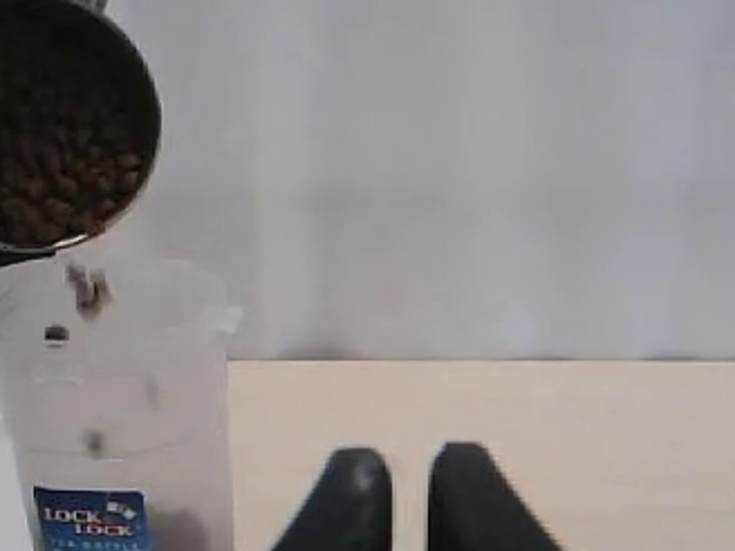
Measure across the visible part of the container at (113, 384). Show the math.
Real size: about 7.0 cm
Opposite edges: (23, 497), (228, 449)
Apparent size = sqrt((228 - 23)^2 + (497 - 449)^2) = 211 px
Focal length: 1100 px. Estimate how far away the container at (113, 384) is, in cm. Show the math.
Depth = focal length * real size / apparent size = 1100 * 7.0 / 211 = 36.5 cm
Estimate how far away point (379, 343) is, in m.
0.747
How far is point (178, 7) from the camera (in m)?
0.659
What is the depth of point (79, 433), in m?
0.354
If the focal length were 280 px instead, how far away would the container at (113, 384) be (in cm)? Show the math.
Depth = focal length * real size / apparent size = 280 * 7.0 / 211 = 9.3 cm
